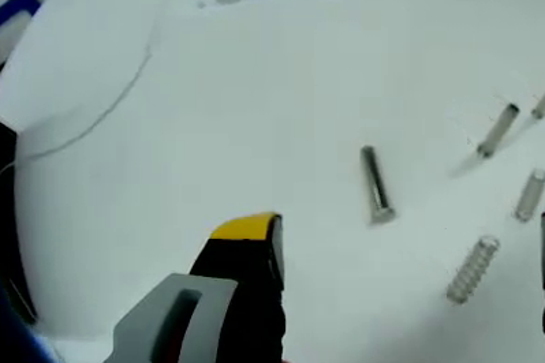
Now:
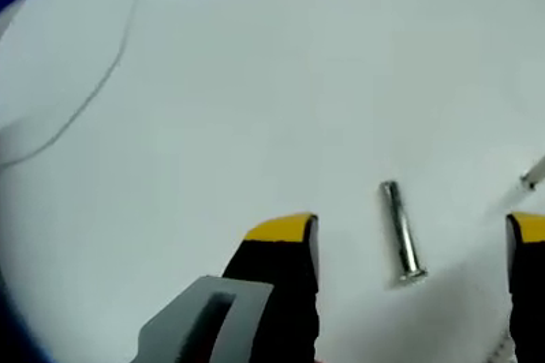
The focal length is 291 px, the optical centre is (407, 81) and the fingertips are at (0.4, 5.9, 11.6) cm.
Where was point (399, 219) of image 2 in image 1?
[375, 172]
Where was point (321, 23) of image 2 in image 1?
[316, 33]
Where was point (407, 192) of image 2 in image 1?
[383, 154]
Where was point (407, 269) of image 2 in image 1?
[381, 208]
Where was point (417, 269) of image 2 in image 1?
[388, 208]
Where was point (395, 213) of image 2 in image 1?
[372, 170]
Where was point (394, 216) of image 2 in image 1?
[371, 172]
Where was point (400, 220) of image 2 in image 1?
[376, 173]
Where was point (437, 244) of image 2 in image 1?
[406, 193]
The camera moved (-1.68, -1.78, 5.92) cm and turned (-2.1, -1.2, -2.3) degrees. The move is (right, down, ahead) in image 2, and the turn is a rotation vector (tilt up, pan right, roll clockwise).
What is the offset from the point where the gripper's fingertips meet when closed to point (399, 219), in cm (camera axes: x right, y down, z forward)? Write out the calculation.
Match in image 1: (375, 172)
Lens distortion: too large to triangulate
Depth by eye ≈ 14.5 cm
Right of the camera ≈ -0.4 cm
Down from the camera ≈ 7.4 cm
From the fingertips = (right, down, depth) − fingertips = (-0.4, 7.4, 14.5) − (0.4, 5.9, 11.6) = (-0.8, 1.5, 2.9) cm
Between the fingers? no
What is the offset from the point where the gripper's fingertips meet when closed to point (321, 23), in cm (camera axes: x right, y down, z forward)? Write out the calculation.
Match in image 1: (316, 33)
Lens distortion: small
Without the rotation = (316, 33) rotated by (2.1, 1.2, 2.3) degrees = (324, 19)
Parallax in y = 19 − 23 = -4 px, too small to triangulate
Depth by eye ≈ 26.9 cm
Right of the camera ≈ -8.3 cm
Down from the camera ≈ -5.6 cm
From the fingertips = (right, down, depth) − fingertips = (-8.3, -5.6, 26.9) − (0.4, 5.9, 11.6) = (-8.7, -11.5, 15.3) cm
Between the fingers? no
